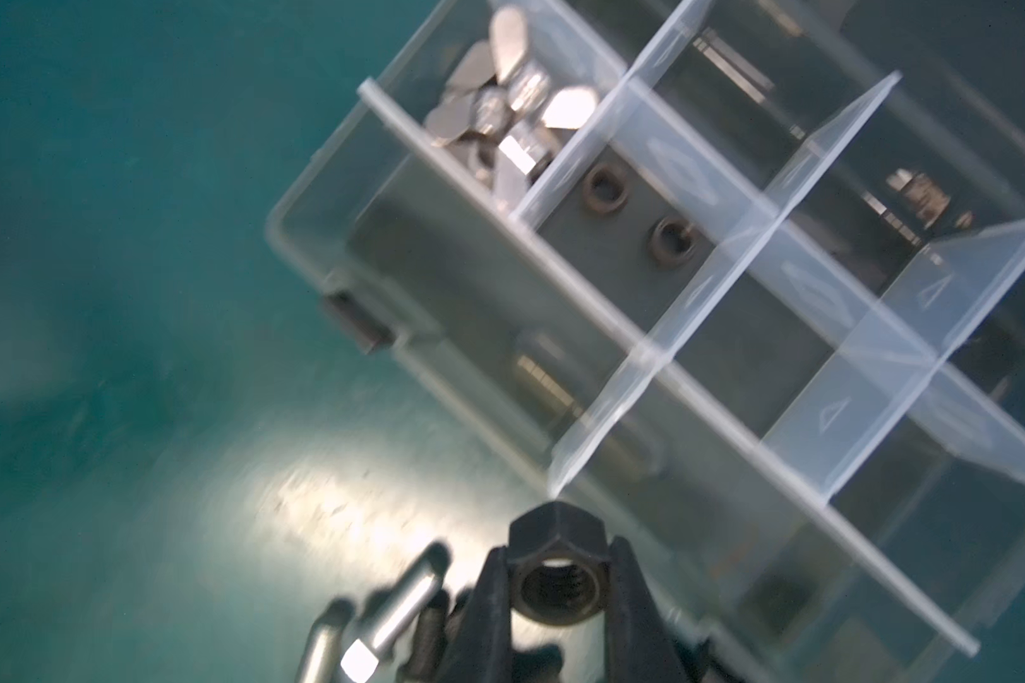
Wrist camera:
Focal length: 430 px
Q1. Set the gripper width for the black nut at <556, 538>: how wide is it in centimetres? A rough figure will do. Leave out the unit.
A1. 2

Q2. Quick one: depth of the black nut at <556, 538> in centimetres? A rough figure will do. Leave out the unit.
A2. 8

